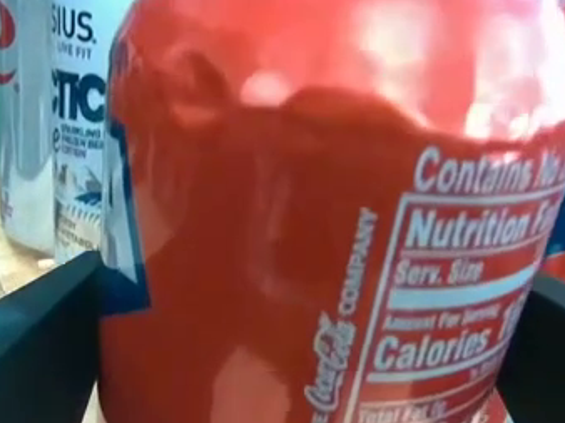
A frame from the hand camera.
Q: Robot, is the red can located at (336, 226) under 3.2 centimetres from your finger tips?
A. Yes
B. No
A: B. No
